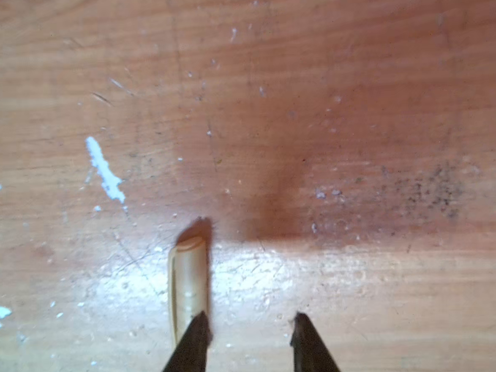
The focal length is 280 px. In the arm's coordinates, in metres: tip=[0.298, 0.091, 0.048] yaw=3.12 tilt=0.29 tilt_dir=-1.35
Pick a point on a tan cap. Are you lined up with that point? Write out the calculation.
Tan cap: at (190, 277)
Where the gripper would land: (252, 272)
Gap right in the image ≈ -0.026 m
Gap up in the image ≈ 0.001 m
Image right, in the arm's axes = (cos(yaw), sin(yaw)) = (cos(3.12), sin(3.12)) = (-1.000, 0.022)
Image up, in the arm's axes = (-sin(yaw), cos(yaw)) = (-0.022, -1.000)
Move = gap right × image right + gap up × image up = -0.026 × (-1.000, 0.022) + 0.001 × (-0.022, -1.000) = (0.026, -0.002) m
Target = tip + move = (0.298, 0.091) + (0.026, -0.002) = (0.324, 0.089) m
Distance to move = √(0.026² + (-0.002)²) = 0.026 m
Lined up (within 0.02 m)? 0.026 ≥ 0.02, so no
